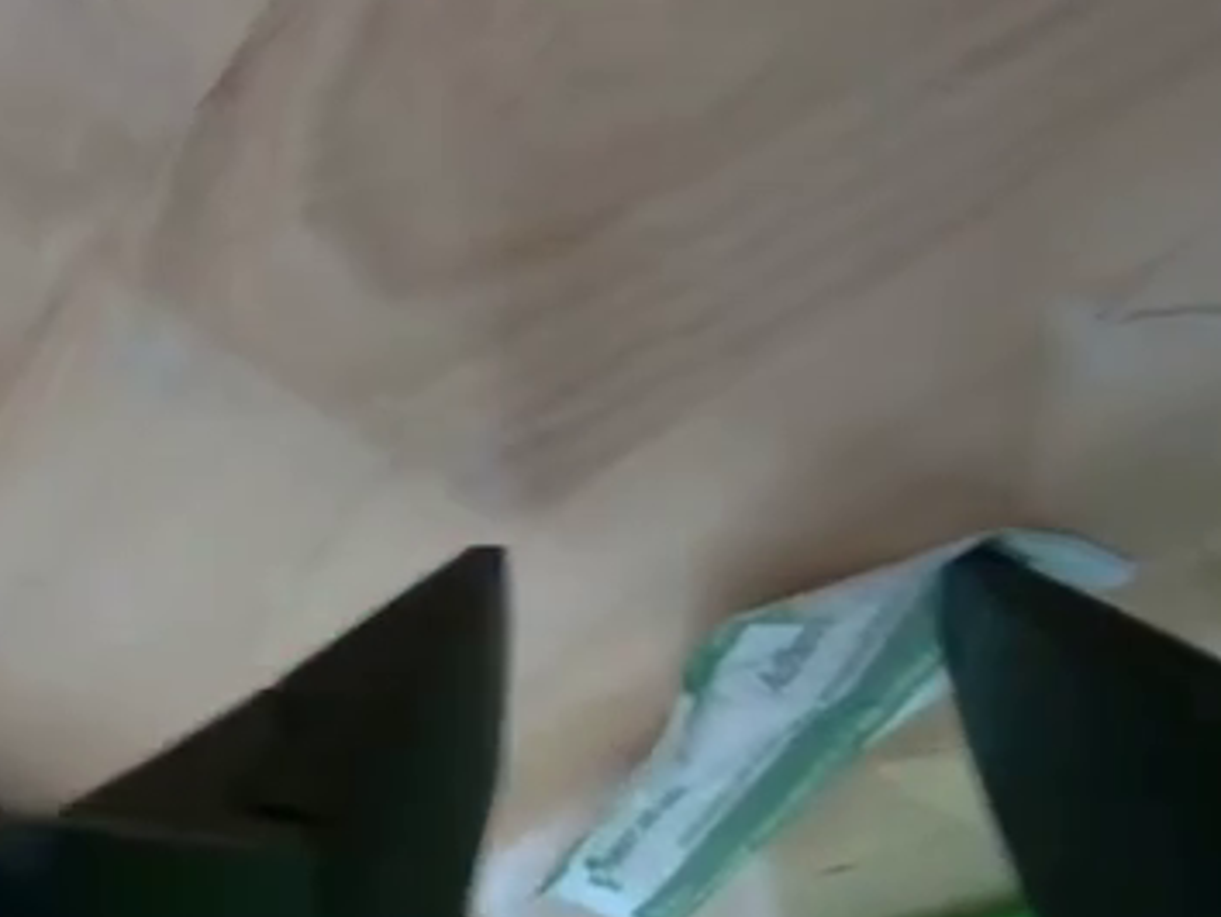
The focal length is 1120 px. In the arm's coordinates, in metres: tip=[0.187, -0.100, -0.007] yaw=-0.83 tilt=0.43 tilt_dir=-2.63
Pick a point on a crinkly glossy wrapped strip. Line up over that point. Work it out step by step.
Crinkly glossy wrapped strip: at (767, 739)
Spot straight below the gripper: (722, 581)
Offset right in the image ≈ 0.007 m
Offset up in the image ≈ -0.024 m
Image right, in the arm's axes = (cos(yaw), sin(yaw)) = (cos(-0.83), sin(-0.83)) = (0.675, -0.738)
Image up, in the arm's axes = (-sin(yaw), cos(yaw)) = (0.738, 0.675)
Move = offset right × image right + offset up × image up = 0.007 × (0.675, -0.738) + (-0.024) × (0.738, 0.675) = (-0.013, -0.021) m
Target = tip + move = (0.187, -0.100) + (-0.013, -0.021) = (0.174, -0.121) m
Distance to move = √((-0.013)² + (-0.021)²) = 0.025 m
Lined up before the move (within 0.02 m)? 0.025 ≥ 0.02, so no
